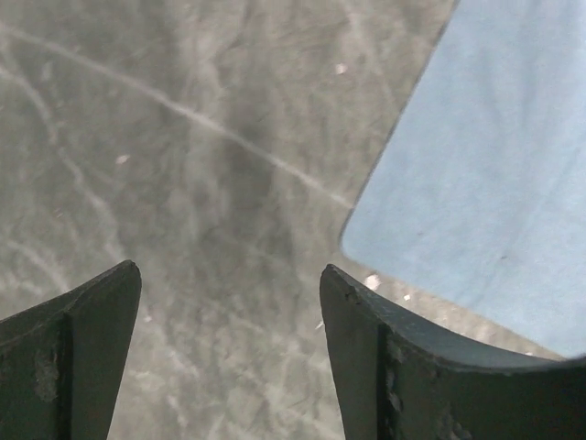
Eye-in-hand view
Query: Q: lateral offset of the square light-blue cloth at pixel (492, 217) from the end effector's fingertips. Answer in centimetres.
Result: Right by 11.7 cm
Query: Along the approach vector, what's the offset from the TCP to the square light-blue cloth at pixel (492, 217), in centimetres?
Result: 3.3 cm
